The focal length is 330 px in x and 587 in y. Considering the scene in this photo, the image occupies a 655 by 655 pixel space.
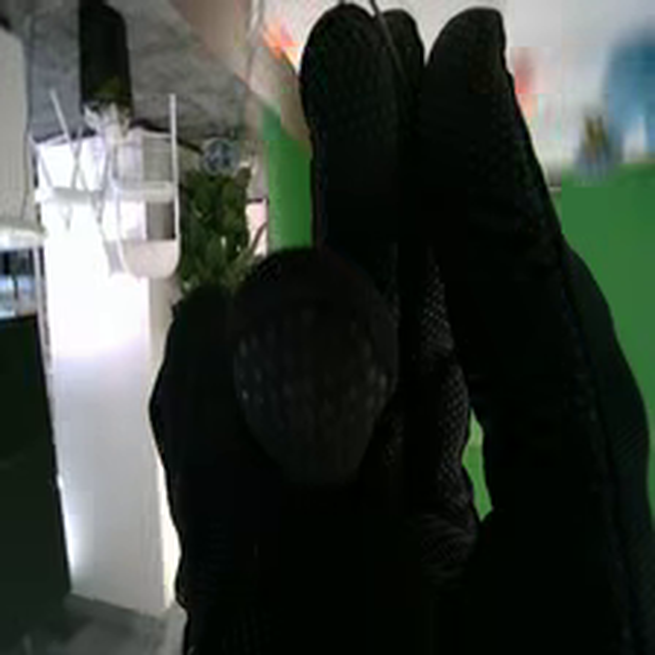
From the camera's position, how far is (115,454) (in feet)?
8.621

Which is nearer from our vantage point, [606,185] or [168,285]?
[606,185]

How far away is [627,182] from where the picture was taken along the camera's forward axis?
110.5 centimetres

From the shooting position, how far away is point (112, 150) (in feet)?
7.758

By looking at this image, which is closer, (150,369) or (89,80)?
(89,80)

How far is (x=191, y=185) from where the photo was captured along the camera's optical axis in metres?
2.741

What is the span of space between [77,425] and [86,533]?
0.514 m

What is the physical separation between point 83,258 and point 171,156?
86.6cm

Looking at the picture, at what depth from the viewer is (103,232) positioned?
7.899ft

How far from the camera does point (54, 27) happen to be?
1641 mm

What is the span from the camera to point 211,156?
2762mm

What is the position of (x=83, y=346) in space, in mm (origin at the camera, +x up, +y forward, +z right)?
(-96, 2611, -1973)

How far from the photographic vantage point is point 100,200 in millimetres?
2392

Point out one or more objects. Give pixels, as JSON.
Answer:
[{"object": "thin stem", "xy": [387, 33]}]

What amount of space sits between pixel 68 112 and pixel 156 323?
0.972 m

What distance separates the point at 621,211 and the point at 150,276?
2.710m

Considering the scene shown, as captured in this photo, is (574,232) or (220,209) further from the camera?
(220,209)

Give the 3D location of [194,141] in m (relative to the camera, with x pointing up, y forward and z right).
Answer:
(0.865, 2.758, -1.142)
